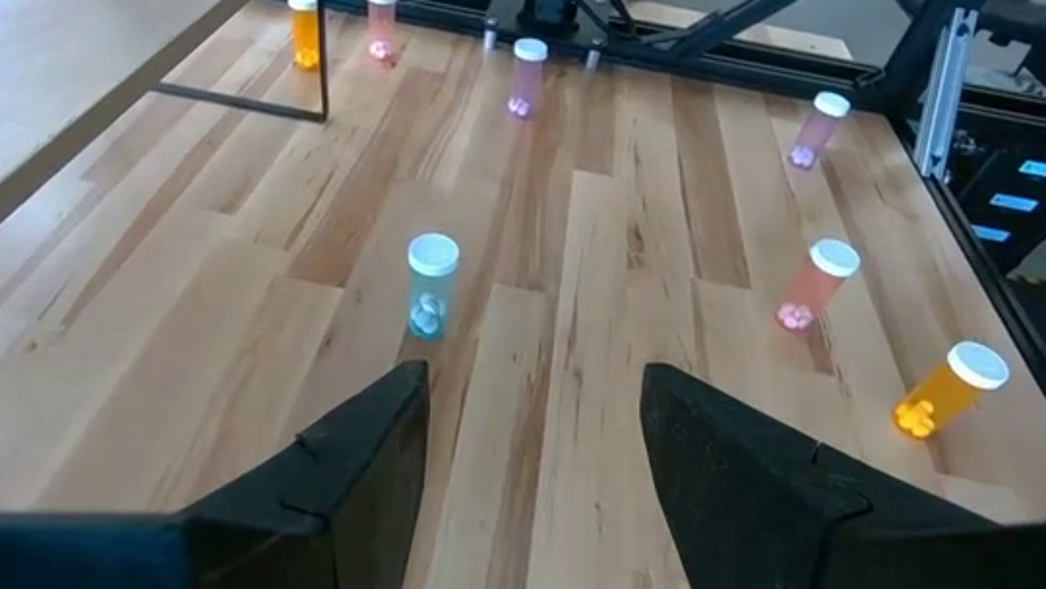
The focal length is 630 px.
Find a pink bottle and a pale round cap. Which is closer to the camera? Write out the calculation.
Pink bottle: at (831, 262), depth ≈ 37.0 cm
Pale round cap: at (975, 359), depth ≈ 32.6 cm
Depths: 32.6 < 37.0
Answer: pale round cap
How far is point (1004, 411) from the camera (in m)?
0.384
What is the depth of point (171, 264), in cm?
38.4
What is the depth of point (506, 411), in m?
0.342
